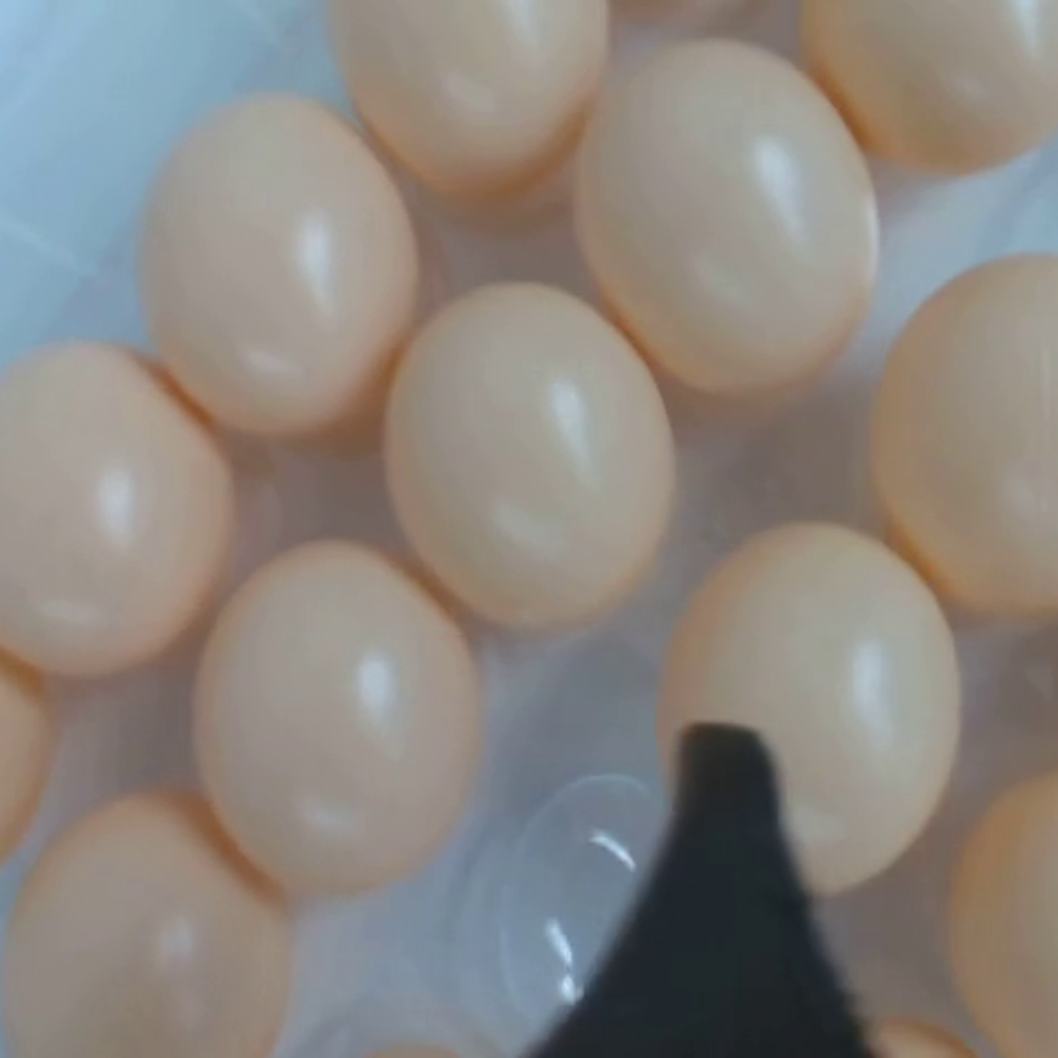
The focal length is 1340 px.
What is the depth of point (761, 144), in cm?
18.0
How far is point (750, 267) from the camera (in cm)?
18.3
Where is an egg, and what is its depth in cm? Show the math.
Location: (810, 686)
Edges: (694, 597), (943, 791)
Size in pixels = √((943 - 694)² + (791 - 597)²) = 316 px
Real size ≈ 4.2 cm
Depth = focal length × real size / size in pixels = 1340 × 4.2 / 316 = 17.8 cm
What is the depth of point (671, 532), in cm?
22.1
